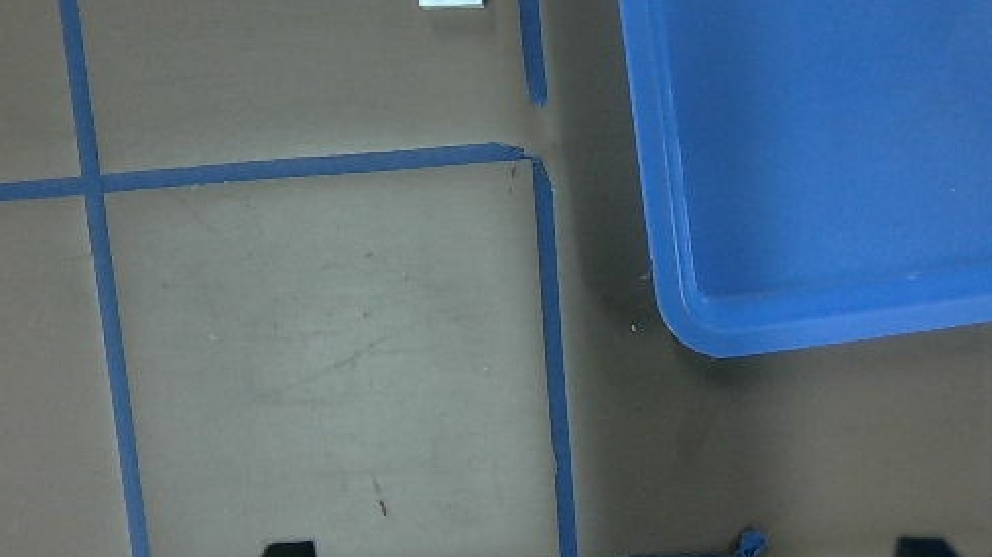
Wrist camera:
the blue tray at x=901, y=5 distance (gripper tips) (centimetres)	42
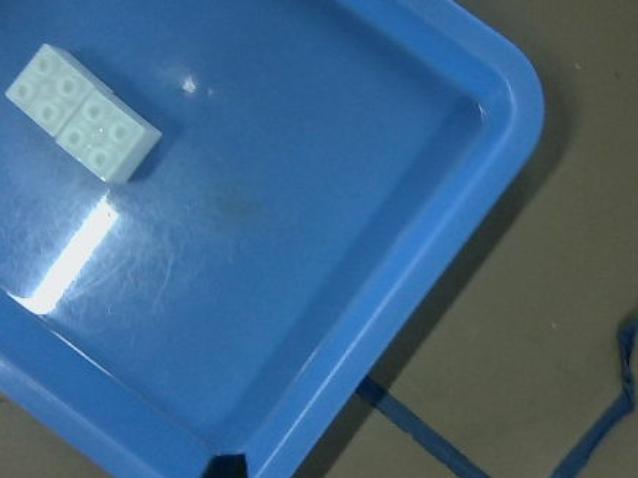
the block at x=107, y=135 distance (gripper tips) (centimetres)	24
